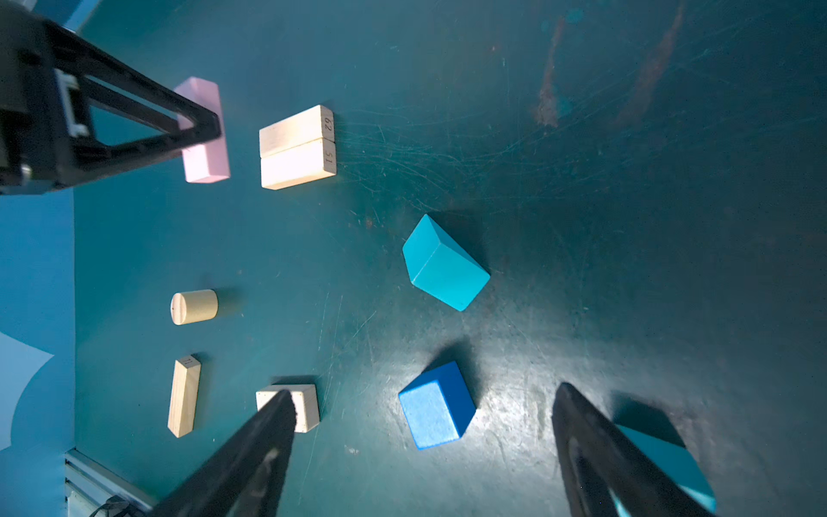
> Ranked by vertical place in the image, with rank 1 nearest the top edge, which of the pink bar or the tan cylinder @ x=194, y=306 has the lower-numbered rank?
the pink bar
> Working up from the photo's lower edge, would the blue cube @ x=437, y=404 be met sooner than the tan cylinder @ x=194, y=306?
yes
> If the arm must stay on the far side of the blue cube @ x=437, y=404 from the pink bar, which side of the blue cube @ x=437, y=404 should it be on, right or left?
right
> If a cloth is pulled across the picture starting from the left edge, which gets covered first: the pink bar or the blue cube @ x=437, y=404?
the pink bar
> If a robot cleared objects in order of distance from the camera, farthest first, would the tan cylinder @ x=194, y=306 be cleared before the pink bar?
yes
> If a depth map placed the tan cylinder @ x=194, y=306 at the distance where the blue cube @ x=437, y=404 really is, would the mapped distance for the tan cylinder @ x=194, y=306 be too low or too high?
too low
